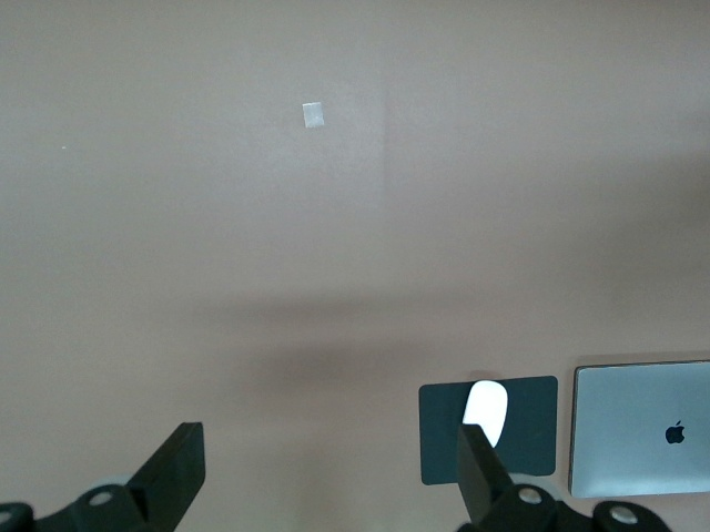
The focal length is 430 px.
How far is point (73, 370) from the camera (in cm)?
60.3
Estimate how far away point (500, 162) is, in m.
0.58
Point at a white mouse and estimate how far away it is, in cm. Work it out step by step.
Location: (486, 405)
Edge pixels: (466, 406), (505, 417)
Apparent size = sqrt((505 - 466)**2 + (417 - 406)**2) = 41 px
True size ~ 6.0 cm
Distance from the camera = focal length * true size / apparent size = 430 * 6.0 / 41 = 62.9 cm
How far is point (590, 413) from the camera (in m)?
0.64
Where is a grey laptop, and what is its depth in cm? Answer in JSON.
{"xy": [641, 415], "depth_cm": 64.4}
